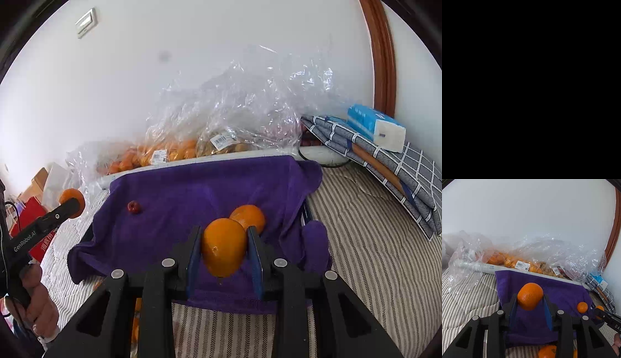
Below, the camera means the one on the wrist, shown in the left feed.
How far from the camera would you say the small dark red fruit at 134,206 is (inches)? Depth: 10.0 in.
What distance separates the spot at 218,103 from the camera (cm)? Maybe 33.7 cm.
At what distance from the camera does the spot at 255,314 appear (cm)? 12.1 cm or so.
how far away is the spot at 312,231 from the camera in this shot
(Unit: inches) 5.6 in, roughly.
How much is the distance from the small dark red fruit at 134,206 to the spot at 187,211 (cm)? The distance is about 9.6 cm.
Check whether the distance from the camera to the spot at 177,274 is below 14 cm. yes
